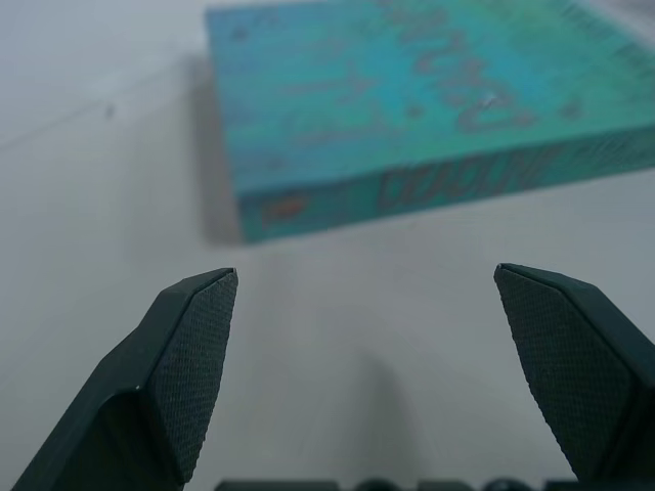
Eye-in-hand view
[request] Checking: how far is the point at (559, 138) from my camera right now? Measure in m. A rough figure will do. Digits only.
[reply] 0.18
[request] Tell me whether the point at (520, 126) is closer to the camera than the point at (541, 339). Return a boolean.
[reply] False
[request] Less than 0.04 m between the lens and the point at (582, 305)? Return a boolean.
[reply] False
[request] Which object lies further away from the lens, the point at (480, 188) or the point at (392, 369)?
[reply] point at (480, 188)
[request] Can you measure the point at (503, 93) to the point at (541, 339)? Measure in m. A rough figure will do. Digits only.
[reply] 0.16
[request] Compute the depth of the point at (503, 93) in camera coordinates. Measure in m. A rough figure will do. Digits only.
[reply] 0.20
